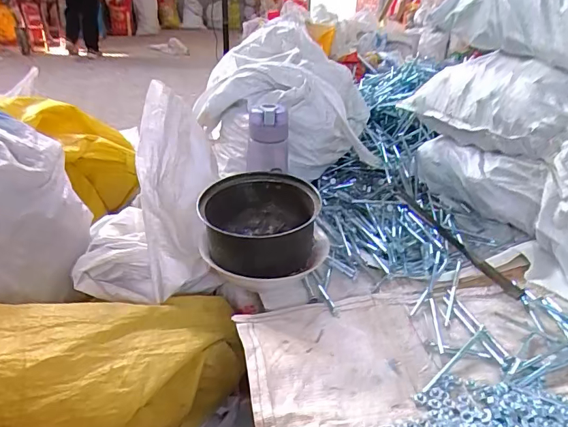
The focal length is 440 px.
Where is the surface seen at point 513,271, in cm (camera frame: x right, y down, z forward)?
(39.2, 9.8, 75.3)

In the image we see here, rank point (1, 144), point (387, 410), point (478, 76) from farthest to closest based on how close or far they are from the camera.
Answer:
1. point (478, 76)
2. point (1, 144)
3. point (387, 410)

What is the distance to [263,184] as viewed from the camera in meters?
0.71

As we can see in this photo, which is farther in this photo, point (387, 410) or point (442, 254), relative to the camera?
point (442, 254)

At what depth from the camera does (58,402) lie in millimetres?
473

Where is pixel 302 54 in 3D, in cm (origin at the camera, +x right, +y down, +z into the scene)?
(4.0, -34.9, 97.2)

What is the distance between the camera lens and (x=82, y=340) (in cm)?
52.6

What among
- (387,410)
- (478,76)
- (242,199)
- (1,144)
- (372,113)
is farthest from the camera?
(372,113)

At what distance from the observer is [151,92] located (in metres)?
0.72

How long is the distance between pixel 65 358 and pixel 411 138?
3.058 feet

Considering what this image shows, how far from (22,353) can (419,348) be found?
47.8 centimetres

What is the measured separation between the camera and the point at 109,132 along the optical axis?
992 millimetres

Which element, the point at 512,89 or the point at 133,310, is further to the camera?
the point at 512,89

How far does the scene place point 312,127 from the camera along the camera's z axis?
2.923ft

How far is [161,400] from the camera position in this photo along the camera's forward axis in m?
0.54

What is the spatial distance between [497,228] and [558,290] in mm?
172

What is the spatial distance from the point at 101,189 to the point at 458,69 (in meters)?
0.83

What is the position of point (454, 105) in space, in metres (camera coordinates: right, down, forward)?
(0.346, -0.219, 0.893)

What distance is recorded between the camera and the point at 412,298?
2.194ft

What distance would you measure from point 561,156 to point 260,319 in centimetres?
50.6

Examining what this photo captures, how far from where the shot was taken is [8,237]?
572mm

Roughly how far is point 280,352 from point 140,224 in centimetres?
36.8

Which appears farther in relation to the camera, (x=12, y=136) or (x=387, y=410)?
(x=12, y=136)
